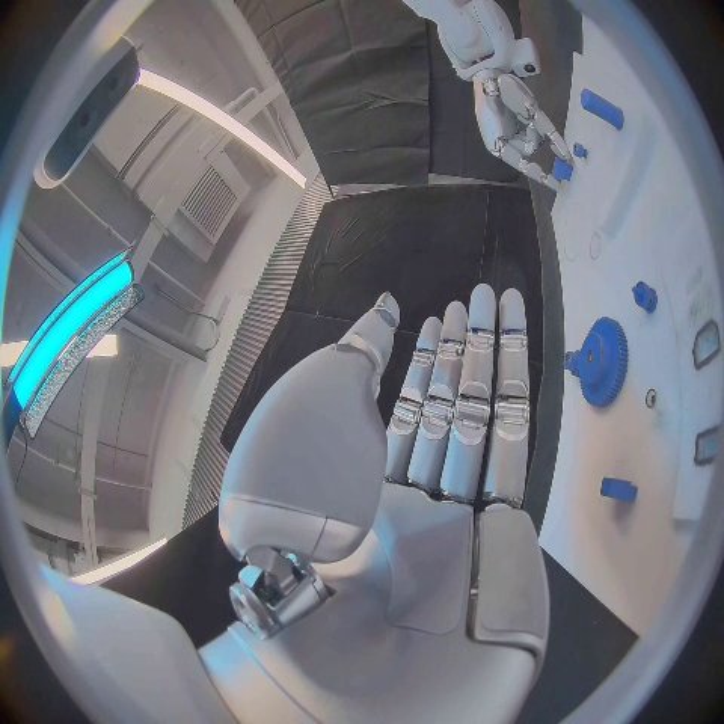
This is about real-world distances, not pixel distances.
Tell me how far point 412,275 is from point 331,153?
923 mm

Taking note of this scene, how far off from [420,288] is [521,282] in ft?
1.41

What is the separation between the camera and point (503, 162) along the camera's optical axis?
0.74 meters

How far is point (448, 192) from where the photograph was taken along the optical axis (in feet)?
2.96

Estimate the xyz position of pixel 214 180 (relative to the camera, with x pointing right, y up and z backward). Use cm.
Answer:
(-163.6, 160.5, -150.8)

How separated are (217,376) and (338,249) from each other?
1.24 metres

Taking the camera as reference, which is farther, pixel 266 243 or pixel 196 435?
pixel 266 243

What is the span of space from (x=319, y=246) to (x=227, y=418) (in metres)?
1.13

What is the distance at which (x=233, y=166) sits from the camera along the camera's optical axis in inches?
63.28

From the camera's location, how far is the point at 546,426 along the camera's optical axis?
0.22 meters

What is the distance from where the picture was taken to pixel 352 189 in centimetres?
122.8

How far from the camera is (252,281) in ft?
5.06

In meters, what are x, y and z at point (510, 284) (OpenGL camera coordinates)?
(0.577, 0.257, -0.668)

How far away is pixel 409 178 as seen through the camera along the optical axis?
1.04 metres

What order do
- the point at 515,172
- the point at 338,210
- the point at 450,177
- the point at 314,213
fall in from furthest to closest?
the point at 314,213, the point at 338,210, the point at 450,177, the point at 515,172

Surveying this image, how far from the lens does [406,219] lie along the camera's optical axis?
37.81 inches

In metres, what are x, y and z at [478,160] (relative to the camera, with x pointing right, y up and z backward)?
(0.630, 0.910, -0.814)

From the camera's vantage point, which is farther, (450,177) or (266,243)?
(266,243)

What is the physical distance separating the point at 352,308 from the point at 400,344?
297mm

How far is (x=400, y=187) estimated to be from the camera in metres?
1.05

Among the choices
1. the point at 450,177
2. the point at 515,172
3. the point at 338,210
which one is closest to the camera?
the point at 515,172

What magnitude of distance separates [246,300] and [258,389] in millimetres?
775
